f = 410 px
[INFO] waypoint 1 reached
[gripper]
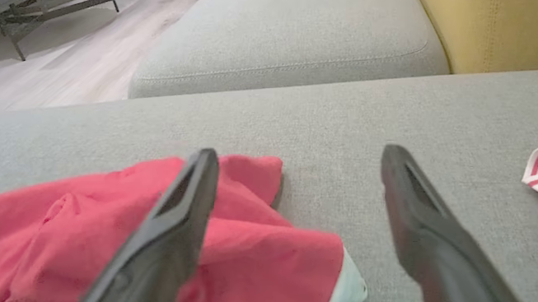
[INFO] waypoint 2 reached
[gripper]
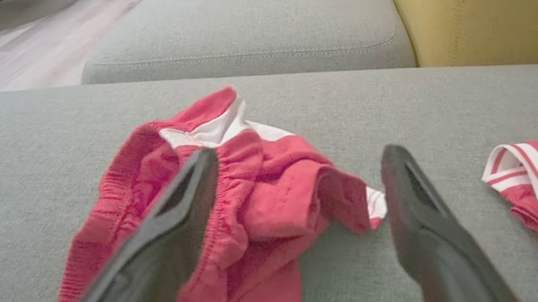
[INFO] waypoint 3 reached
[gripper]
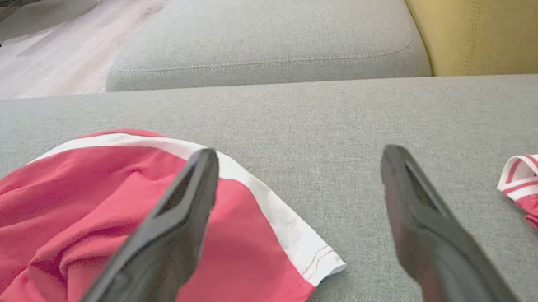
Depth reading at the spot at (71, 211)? approx. 0.283 m
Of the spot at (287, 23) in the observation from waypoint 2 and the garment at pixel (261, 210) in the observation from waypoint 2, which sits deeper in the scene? the spot at (287, 23) in the observation from waypoint 2
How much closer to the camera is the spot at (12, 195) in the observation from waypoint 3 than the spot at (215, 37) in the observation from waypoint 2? 0.380 m
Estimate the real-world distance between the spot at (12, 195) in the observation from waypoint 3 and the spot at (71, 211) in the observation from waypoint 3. approx. 0.039 m
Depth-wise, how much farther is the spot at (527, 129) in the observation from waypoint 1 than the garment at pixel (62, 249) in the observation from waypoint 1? approx. 0.149 m
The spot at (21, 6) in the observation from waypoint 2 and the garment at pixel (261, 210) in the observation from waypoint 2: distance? approx. 2.785 m
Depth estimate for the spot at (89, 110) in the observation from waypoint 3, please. approx. 0.509 m
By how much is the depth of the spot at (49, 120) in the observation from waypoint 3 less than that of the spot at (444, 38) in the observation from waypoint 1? 0.182 m
